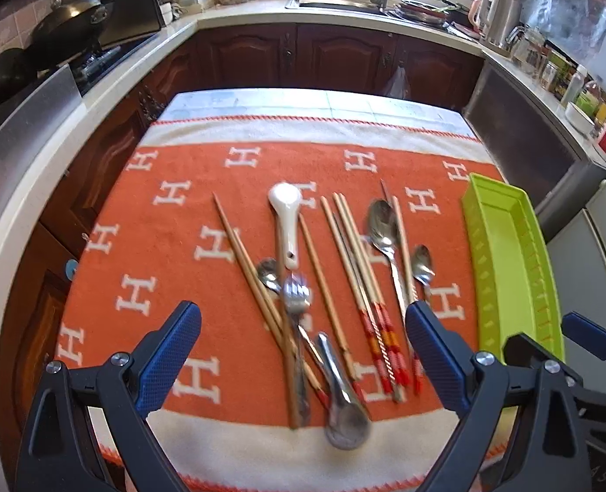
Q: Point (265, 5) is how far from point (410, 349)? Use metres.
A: 1.195 metres
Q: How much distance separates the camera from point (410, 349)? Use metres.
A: 0.246 metres
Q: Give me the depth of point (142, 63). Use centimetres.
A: 42.2 centimetres
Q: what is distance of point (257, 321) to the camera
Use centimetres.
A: 25.9 centimetres
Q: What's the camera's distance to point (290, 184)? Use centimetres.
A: 35.4 centimetres
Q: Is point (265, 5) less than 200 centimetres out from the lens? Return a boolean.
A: true
